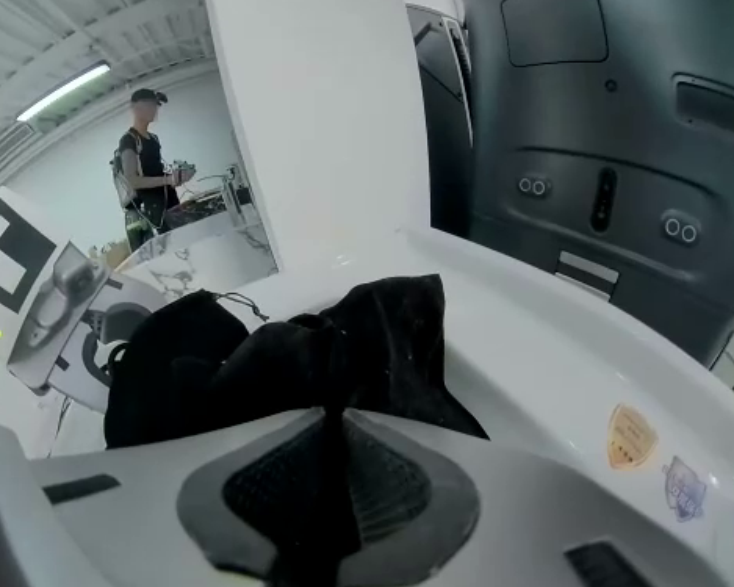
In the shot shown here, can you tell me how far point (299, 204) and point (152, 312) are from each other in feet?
0.631

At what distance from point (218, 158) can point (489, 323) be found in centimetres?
334.7

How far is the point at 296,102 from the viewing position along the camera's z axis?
0.673 ft

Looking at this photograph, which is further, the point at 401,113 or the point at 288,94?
the point at 401,113

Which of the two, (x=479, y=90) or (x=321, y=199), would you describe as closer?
(x=321, y=199)

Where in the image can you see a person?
(146, 171)

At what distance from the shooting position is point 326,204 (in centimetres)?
27.6

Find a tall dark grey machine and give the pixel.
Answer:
[612, 94]

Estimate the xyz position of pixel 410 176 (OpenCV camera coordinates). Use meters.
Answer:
(0.065, -0.166, 0.318)

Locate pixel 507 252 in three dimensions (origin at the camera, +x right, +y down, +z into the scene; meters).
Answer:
(0.281, -0.079, 0.441)

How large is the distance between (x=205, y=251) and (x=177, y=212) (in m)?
0.917

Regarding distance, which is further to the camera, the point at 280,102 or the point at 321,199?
the point at 321,199

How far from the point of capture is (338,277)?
27.7 cm

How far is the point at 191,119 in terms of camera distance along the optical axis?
201.9 cm

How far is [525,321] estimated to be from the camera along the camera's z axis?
188 millimetres

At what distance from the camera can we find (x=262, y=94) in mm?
184

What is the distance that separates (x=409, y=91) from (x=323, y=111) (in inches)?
5.05

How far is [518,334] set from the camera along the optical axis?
18.0 cm

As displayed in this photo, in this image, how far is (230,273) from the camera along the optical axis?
0.527 metres
